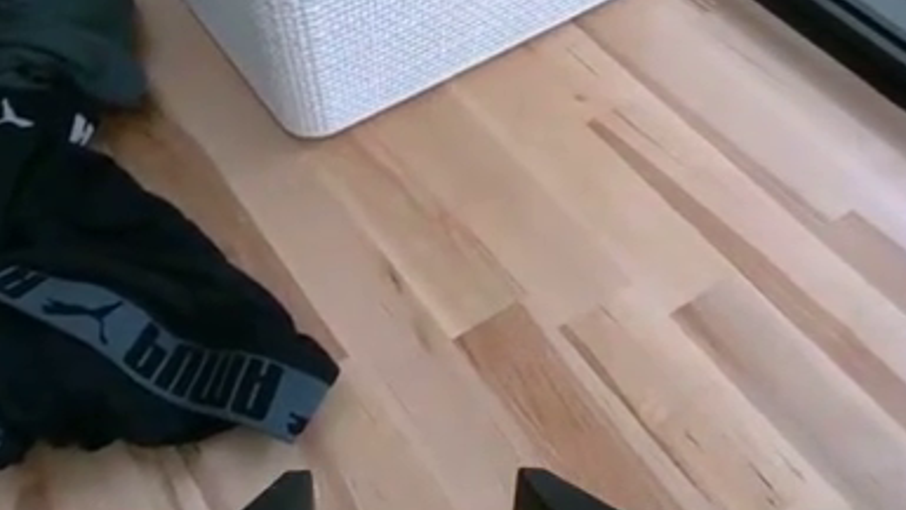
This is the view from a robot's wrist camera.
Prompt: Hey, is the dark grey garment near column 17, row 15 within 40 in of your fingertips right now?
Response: yes

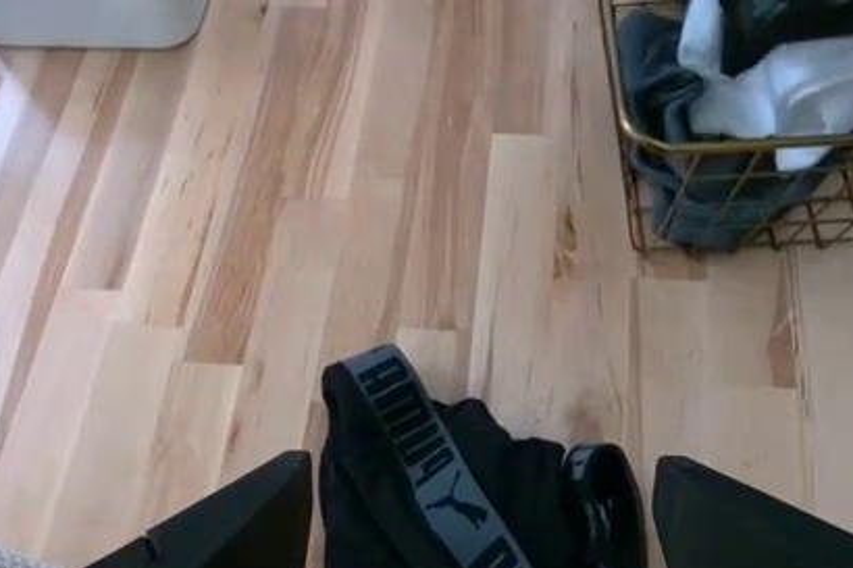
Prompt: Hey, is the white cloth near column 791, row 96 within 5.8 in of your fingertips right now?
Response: no

